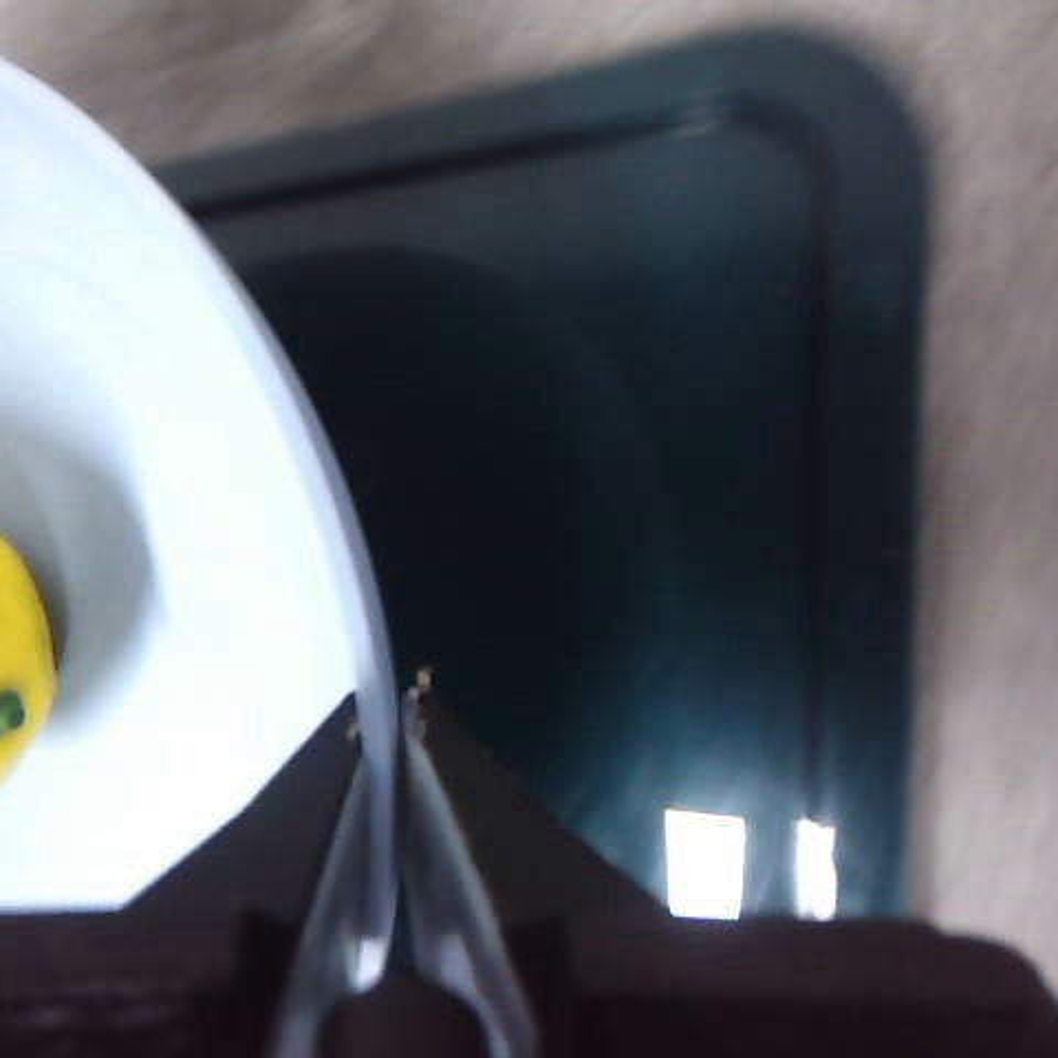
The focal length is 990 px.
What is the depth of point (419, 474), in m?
0.173
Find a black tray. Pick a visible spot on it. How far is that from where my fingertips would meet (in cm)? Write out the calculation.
Where the fingertips would meet: pixel (395, 764), depth ≈ 12.3 cm
Black tray: pixel (594, 314), depth ≈ 15.7 cm
Forward = object depth − fingertip depth = 15.7 − 12.3 = 3.4 cm
Right of the fingertips ≈ 3.2 cm
Down from the fingertips ≈ -6.3 cm
Total distance = √(forward² + right² + down²) = √(3.4² + 3.2² + (-6.3)²) = 7.8 cm
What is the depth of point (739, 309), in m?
0.147
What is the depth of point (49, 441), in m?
0.177
